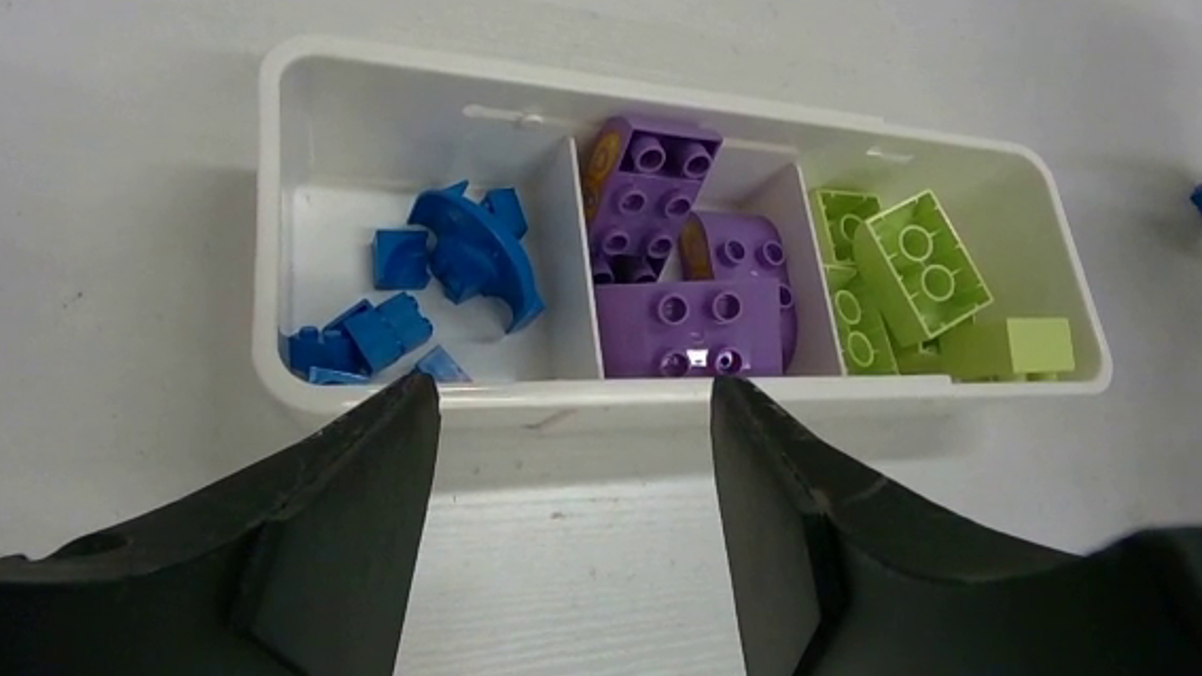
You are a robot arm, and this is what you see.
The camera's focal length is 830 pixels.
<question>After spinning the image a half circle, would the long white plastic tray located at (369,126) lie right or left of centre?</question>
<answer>right</answer>
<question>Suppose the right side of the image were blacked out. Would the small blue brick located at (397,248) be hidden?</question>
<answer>no</answer>
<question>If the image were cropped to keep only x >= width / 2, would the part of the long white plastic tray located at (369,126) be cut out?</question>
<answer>yes</answer>
